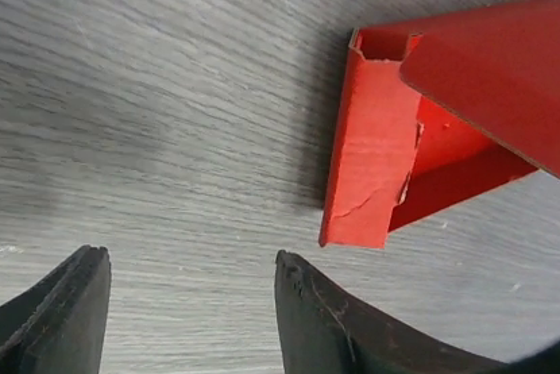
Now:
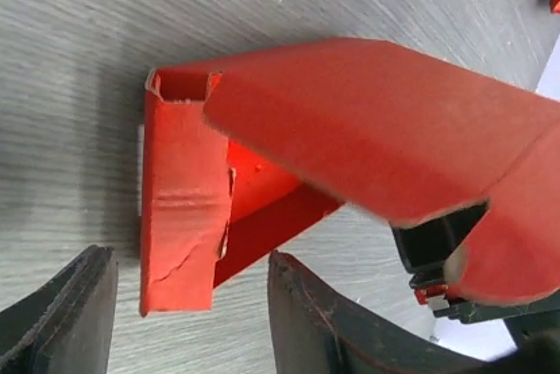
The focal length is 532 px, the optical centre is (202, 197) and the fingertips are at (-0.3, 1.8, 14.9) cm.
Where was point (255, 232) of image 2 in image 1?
[440, 184]
